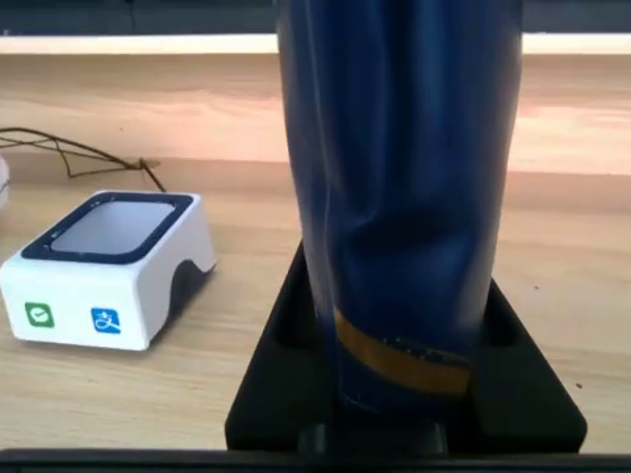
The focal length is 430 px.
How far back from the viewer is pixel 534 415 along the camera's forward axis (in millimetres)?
63

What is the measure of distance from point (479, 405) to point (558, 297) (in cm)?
27.7

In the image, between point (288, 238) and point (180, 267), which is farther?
point (288, 238)

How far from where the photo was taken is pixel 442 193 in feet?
0.17

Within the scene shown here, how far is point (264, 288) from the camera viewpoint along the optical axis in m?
0.34

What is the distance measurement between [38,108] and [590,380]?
80.2 cm

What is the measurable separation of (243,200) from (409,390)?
1.489 feet

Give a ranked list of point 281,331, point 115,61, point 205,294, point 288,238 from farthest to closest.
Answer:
1. point 115,61
2. point 288,238
3. point 205,294
4. point 281,331

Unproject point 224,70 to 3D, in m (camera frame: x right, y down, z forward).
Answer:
(-0.123, -0.225, 0.587)

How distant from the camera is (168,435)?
8.99 inches

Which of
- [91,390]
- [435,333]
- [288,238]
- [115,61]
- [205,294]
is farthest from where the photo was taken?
[115,61]

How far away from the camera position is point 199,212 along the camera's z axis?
0.34 metres

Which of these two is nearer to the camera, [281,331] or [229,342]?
[281,331]

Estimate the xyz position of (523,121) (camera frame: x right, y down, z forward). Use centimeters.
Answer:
(25.5, -14.1, 50.6)

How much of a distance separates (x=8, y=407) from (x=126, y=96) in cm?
50.8

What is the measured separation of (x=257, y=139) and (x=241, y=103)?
0.179ft

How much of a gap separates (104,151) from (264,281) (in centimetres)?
49.1

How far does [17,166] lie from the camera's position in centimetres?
66.5

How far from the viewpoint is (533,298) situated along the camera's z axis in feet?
0.98

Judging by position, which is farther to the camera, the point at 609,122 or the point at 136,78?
the point at 136,78

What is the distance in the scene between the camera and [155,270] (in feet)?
0.93

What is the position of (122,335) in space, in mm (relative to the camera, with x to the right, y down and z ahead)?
(-120, 62, 277)

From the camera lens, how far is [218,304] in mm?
327
